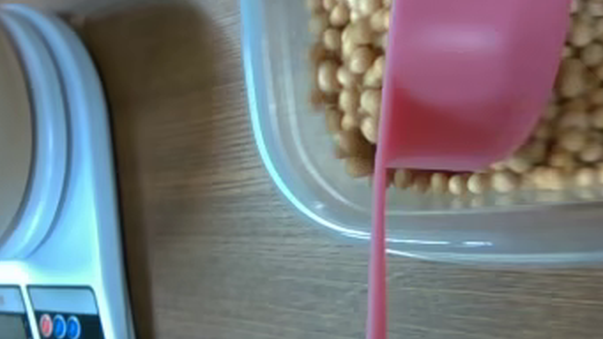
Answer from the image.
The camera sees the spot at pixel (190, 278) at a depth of 294 millimeters.
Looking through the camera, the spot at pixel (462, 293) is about 203 millimeters away.
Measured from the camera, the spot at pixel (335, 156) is 157 millimeters away.
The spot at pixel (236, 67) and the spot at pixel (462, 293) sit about 144 millimeters from each other.
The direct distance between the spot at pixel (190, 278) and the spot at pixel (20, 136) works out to 104 millimeters.
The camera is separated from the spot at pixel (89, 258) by 308 millimeters.
